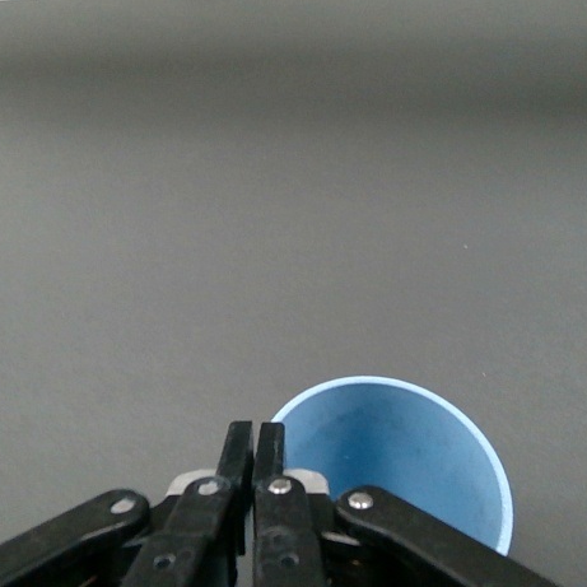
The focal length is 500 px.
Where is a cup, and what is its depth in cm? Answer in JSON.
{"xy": [408, 447], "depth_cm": 18.3}
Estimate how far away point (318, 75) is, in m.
0.415
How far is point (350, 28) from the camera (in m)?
0.443
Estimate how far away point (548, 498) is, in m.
0.247
